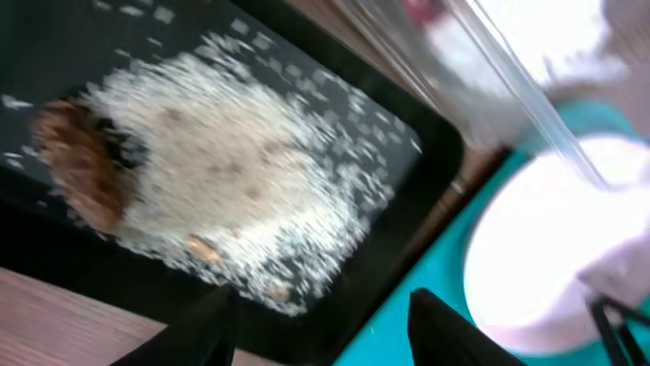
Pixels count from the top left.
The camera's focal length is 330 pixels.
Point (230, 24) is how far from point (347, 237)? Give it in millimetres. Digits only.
156

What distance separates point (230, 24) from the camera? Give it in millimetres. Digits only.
184

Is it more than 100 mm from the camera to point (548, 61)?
Yes.

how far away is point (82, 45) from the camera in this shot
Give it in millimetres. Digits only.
175

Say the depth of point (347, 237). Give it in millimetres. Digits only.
239

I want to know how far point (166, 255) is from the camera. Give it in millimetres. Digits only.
218

